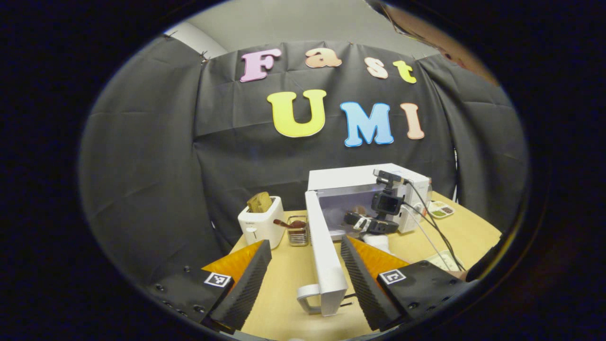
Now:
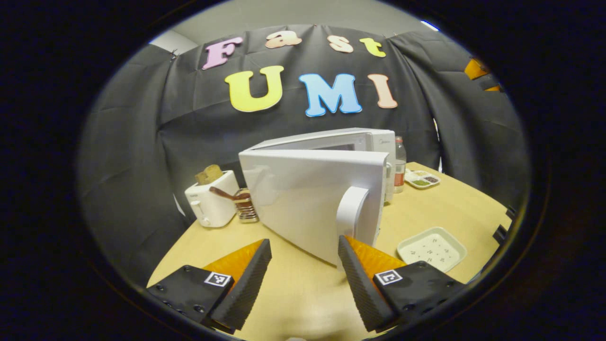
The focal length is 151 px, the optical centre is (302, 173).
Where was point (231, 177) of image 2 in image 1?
[280, 204]
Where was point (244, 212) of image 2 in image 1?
[295, 238]
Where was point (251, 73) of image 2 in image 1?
[294, 94]
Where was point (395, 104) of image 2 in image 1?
[422, 135]
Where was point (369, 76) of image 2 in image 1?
[401, 105]
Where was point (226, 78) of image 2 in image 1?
[268, 97]
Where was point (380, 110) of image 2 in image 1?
[409, 140]
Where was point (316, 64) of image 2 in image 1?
[356, 91]
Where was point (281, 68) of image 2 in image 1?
[324, 93]
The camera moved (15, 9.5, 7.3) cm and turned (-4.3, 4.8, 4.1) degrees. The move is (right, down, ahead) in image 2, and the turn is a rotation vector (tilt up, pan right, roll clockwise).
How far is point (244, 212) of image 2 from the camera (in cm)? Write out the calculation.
In image 1: (295, 238)
Lens distortion: too large to triangulate
Estimated depth ≈ 49.0 cm
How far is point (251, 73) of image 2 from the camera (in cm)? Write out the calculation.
In image 1: (294, 94)
Lens distortion: too large to triangulate
Estimated depth ≈ 67.0 cm
